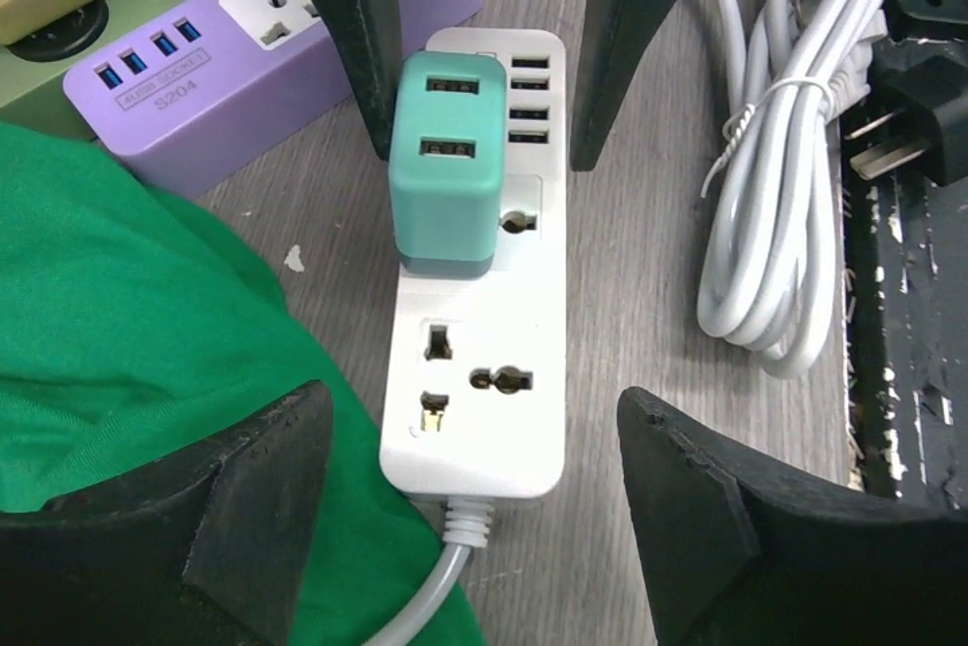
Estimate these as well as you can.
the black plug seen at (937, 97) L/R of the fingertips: right
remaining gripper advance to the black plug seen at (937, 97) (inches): 3.6
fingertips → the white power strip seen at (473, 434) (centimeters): 1.0
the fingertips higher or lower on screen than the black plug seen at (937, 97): lower
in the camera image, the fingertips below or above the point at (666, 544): above
